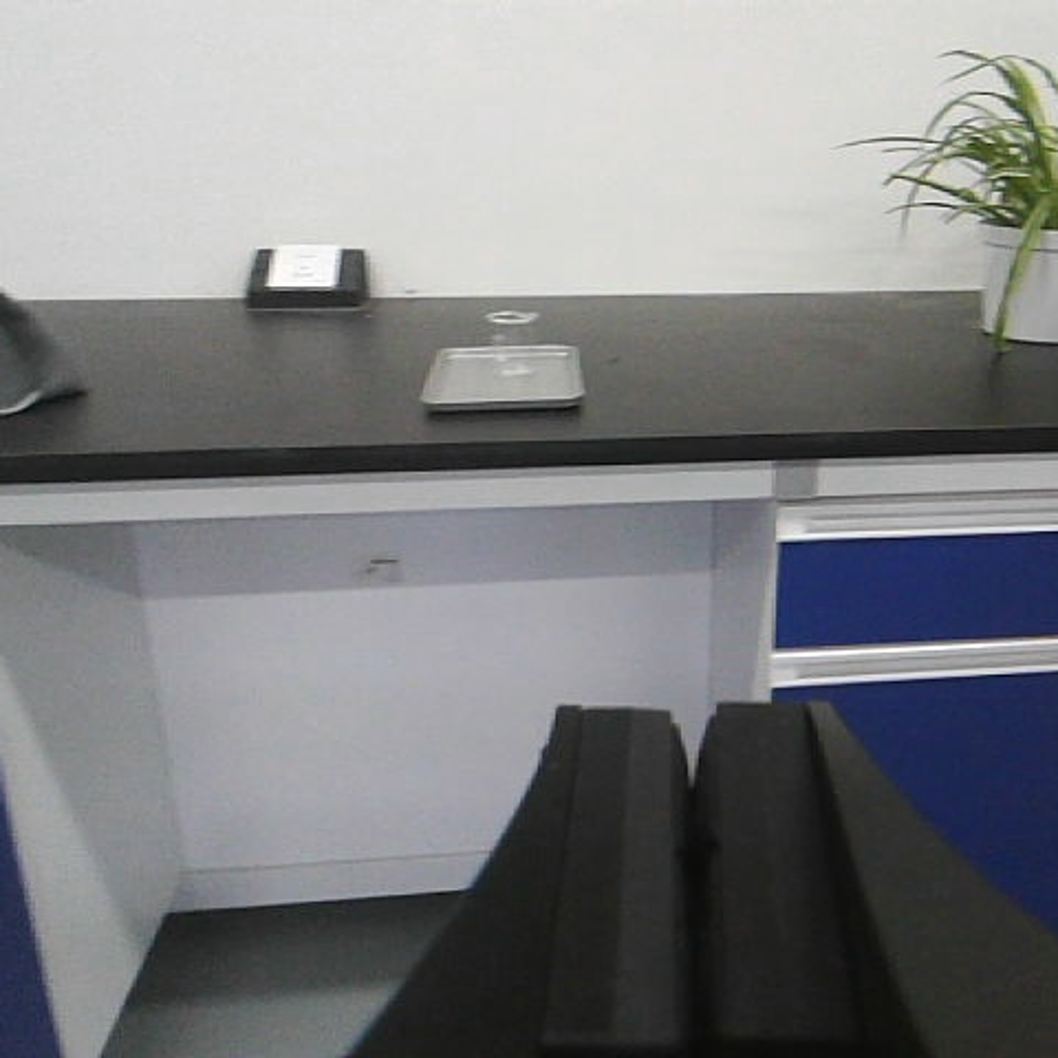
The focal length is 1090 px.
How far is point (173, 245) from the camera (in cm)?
152.3
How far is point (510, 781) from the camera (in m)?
1.459
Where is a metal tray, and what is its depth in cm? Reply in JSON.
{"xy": [483, 375], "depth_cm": 109.8}
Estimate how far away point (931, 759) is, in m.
1.091
